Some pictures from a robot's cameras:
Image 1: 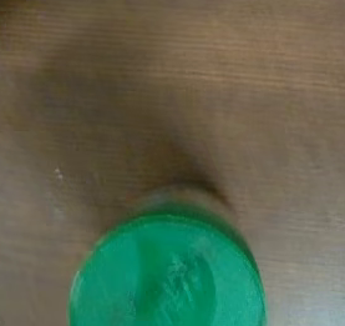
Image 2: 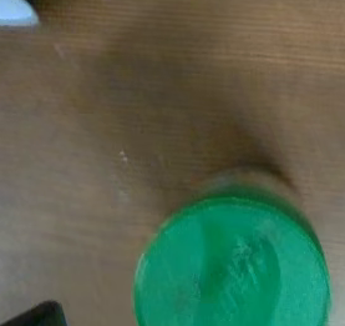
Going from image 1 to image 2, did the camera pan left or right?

left

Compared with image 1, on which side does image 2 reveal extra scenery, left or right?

left

